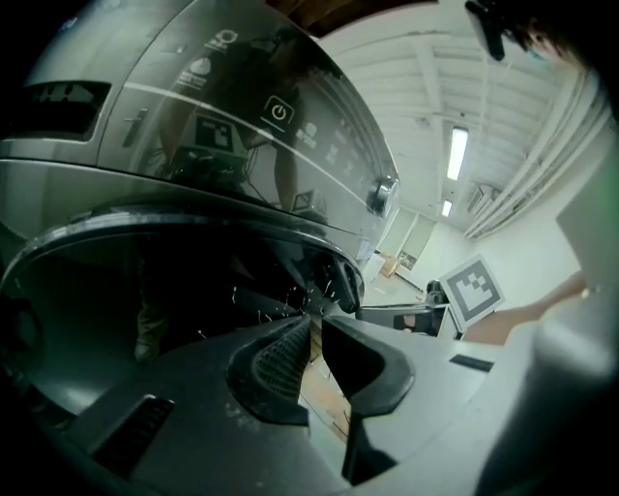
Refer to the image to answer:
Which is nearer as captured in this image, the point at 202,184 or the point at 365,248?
the point at 202,184

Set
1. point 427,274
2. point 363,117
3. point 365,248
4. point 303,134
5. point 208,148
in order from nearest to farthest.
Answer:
1. point 208,148
2. point 303,134
3. point 363,117
4. point 365,248
5. point 427,274

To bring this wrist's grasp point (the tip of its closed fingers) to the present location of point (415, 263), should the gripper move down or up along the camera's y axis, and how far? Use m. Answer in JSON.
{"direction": "down", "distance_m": 0.513}

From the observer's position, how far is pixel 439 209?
12.043 ft

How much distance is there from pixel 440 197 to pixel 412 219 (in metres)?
1.818

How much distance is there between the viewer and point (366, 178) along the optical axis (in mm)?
157

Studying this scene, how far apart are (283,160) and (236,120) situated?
0.122ft

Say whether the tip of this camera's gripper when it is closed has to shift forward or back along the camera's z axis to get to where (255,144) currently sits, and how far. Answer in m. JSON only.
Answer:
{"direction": "back", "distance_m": 0.040}

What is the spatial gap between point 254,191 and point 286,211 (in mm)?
30

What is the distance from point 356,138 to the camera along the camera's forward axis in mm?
118

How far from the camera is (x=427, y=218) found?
443.0cm

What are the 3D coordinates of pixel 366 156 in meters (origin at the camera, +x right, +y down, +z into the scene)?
(0.059, -0.100, 0.140)

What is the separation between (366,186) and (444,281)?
178 mm

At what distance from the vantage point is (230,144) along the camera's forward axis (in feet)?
0.203

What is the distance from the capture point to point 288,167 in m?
0.090

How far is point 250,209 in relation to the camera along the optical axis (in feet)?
0.315

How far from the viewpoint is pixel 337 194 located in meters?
0.134

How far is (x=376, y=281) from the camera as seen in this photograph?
3.573 m

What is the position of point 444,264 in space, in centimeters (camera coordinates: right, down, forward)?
(448.9, 60.3, 394.4)

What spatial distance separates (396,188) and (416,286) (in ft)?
18.816

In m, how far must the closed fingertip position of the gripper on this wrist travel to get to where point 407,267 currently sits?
5.818

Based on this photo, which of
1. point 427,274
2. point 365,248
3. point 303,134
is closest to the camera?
point 303,134

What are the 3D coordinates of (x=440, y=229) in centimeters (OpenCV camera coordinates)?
(448.8, -63.5, 412.4)

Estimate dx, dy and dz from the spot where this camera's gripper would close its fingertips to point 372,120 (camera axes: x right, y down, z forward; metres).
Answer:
(0.058, -0.190, 0.012)

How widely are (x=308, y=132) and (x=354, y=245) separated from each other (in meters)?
0.161

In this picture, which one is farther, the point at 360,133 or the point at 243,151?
the point at 360,133

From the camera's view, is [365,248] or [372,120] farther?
[365,248]
